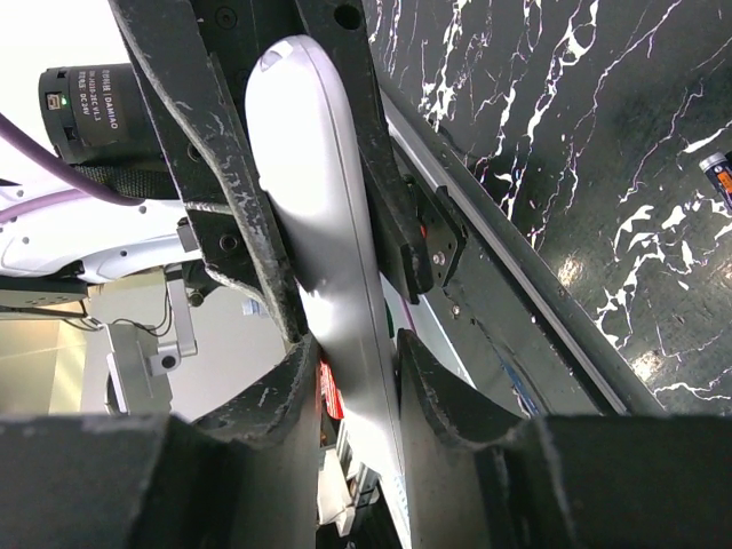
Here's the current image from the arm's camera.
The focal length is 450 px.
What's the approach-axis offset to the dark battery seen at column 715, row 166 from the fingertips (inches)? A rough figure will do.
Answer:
3in
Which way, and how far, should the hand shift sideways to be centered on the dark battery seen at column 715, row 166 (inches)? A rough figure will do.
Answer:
Right 6in
